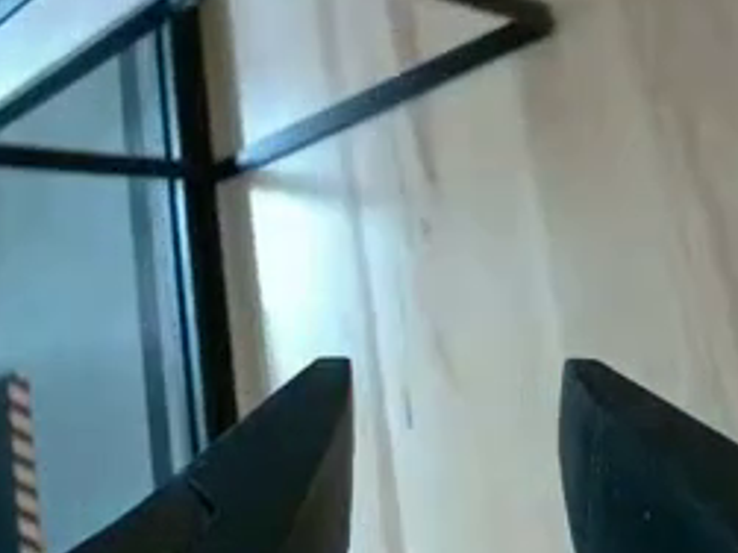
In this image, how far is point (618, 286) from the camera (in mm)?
323

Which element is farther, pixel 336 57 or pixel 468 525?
pixel 336 57

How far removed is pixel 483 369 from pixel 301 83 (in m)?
0.163

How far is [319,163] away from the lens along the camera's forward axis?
16.86 inches

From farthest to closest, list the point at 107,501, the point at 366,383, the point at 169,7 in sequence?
the point at 107,501, the point at 366,383, the point at 169,7

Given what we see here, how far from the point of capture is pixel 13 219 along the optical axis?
2414 millimetres

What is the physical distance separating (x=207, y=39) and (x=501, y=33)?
18.8cm

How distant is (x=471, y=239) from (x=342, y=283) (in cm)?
7.2

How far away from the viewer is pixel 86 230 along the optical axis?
2.165 m

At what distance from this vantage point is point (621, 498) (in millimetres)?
85

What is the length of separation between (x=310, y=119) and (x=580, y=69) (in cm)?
14.2

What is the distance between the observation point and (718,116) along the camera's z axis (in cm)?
30.0

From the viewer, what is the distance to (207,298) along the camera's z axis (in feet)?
1.526

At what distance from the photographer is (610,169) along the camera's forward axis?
32.7 centimetres

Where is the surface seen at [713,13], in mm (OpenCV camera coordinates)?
(111, -85, 302)

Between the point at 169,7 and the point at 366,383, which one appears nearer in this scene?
the point at 169,7

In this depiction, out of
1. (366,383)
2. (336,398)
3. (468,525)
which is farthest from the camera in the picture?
(366,383)

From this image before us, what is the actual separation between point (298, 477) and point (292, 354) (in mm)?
363

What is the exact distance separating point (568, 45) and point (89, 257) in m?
1.943

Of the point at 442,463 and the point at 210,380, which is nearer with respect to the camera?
the point at 442,463

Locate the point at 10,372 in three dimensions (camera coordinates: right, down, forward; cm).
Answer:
(-89.3, 23.6, 239.3)

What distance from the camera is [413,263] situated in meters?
0.388

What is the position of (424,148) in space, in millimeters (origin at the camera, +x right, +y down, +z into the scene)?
(23, -52, 385)
